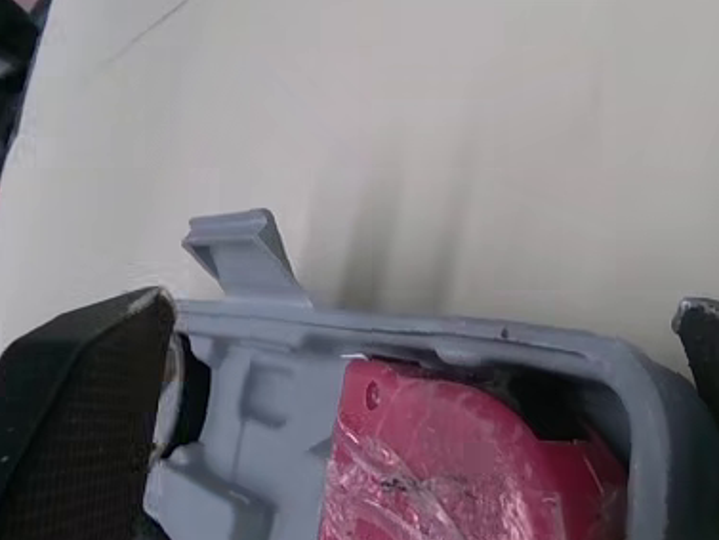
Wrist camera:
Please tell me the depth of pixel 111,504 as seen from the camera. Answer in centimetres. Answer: 7.9 cm
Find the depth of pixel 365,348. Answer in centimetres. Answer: 12.8 cm
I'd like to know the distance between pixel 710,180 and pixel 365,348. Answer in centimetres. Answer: 6.0 cm
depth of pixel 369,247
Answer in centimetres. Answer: 17.4 cm
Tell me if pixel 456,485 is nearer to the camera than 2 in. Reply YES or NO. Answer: NO
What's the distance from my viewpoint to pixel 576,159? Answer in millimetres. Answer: 127 mm
